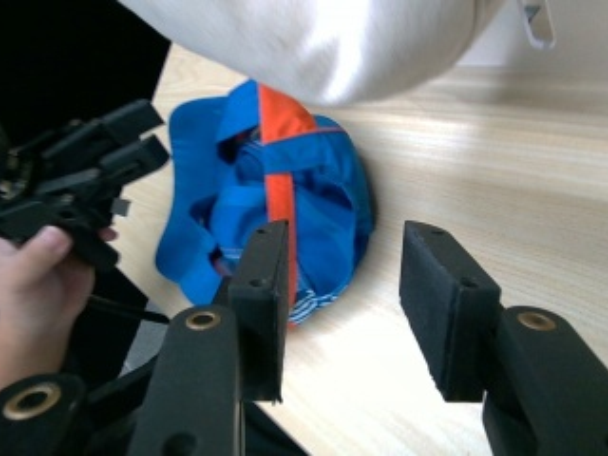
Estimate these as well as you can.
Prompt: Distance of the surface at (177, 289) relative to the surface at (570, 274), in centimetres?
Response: 31.9 centimetres

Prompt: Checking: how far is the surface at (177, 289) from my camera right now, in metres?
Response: 0.390 metres

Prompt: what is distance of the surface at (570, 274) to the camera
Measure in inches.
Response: 7.1 inches

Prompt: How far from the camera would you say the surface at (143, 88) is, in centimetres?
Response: 106.1 centimetres

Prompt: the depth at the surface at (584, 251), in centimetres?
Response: 17.9 centimetres

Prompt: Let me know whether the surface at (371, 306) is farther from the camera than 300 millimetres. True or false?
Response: false

